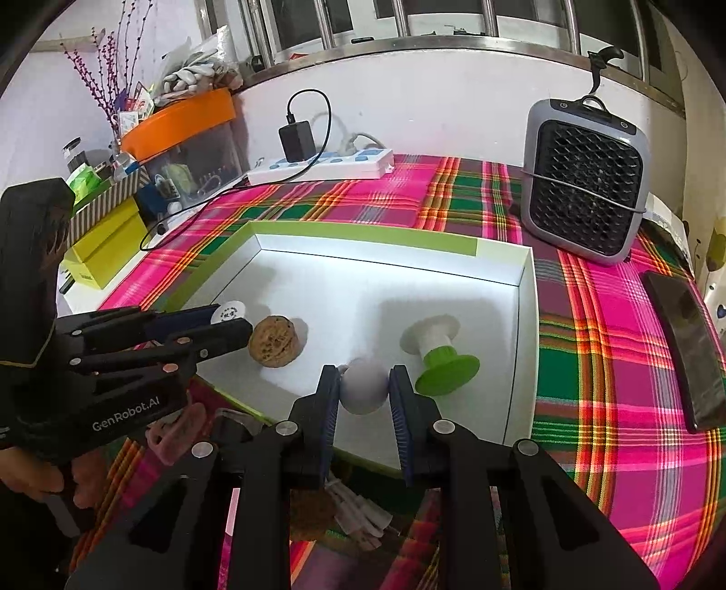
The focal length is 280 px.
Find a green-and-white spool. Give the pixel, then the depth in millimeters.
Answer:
(438, 352), 126 millimeters

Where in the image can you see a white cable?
(359, 513)

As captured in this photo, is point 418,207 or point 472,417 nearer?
point 472,417

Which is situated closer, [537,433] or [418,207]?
[537,433]

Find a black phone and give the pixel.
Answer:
(688, 356)

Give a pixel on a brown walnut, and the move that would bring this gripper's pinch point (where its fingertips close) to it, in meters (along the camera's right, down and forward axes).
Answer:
(275, 347), offset (-0.050, -0.012, 0.020)

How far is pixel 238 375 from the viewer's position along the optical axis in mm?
163

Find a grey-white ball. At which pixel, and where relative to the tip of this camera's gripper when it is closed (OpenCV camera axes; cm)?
(364, 391), offset (0.0, -0.1, -1.9)

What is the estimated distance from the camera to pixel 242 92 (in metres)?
0.418

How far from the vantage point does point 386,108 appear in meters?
0.377

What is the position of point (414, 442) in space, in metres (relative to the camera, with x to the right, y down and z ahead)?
(0.015, 0.041, 0.074)

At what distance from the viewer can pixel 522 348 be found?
13.4cm

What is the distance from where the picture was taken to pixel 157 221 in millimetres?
424

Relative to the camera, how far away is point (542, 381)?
0.128 m

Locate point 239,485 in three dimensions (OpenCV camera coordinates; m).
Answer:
(-0.035, 0.051, 0.061)

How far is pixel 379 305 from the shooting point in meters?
0.186

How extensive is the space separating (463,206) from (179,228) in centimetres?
42.6

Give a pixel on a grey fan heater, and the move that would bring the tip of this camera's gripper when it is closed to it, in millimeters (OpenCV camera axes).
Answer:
(586, 179), offset (172, -133, 18)

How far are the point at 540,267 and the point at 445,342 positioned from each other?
13.0cm

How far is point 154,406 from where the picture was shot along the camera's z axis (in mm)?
80

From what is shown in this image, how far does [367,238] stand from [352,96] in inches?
13.93

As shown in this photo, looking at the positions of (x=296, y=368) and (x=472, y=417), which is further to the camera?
(x=296, y=368)

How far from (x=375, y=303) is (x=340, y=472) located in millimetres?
110
